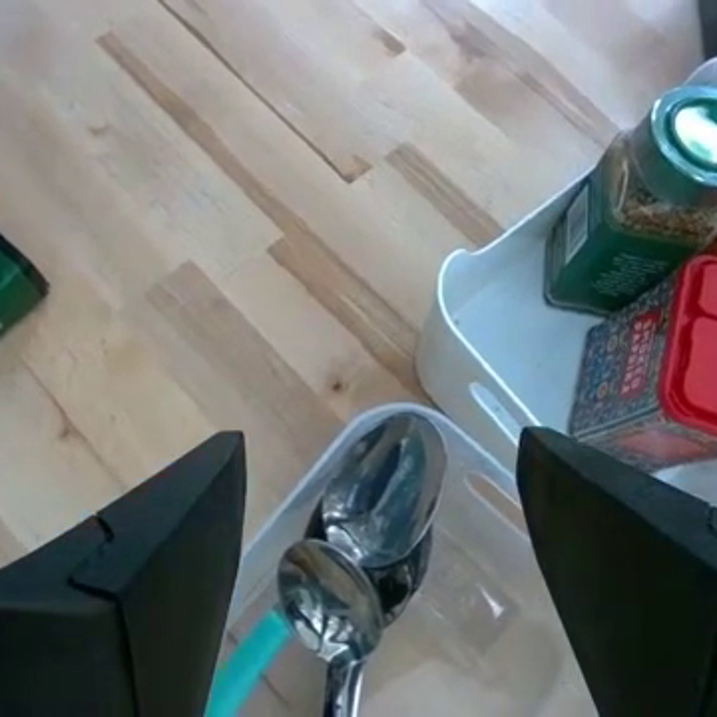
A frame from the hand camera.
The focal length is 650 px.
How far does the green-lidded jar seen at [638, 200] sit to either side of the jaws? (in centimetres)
10.0 cm right, approximately.
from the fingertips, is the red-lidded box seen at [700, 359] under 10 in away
Yes
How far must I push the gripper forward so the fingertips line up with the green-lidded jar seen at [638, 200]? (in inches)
Approximately 5.8 in.
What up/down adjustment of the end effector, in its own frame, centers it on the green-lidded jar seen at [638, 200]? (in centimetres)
It's 2.6 cm up in the gripper's frame.
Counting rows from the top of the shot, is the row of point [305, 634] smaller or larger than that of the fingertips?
The row number is larger for point [305, 634].
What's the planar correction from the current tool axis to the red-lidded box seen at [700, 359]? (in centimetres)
It's 11.5 cm right and 2.4 cm down in the gripper's frame.
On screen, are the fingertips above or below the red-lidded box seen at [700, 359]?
The fingertips appear below the red-lidded box seen at [700, 359] in the image.
